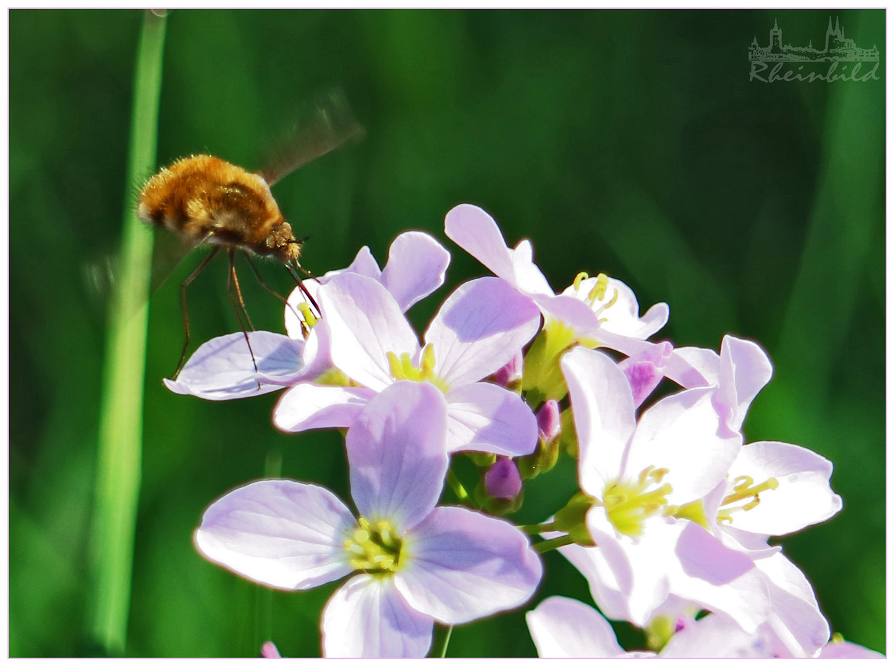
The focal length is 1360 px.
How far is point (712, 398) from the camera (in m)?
0.070
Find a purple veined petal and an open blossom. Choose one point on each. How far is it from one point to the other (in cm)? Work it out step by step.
Purple veined petal: pixel (277, 533), depth: about 6.8 cm
Open blossom: pixel (381, 540), depth: about 7.0 cm
Difference across the image: about 0.5 cm
Depth difference = 7.0 - 6.8 = 0.2 cm
Total distance = sqrt(difference across the image^2 + depth difference^2) = sqrt(0.5^2 + 0.2^2) = 0.5 cm
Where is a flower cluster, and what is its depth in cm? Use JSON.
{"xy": [515, 429], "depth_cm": 6.9}
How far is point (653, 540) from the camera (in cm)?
6.8
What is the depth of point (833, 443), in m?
0.112
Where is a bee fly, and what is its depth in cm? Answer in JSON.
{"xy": [239, 207], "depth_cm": 8.3}
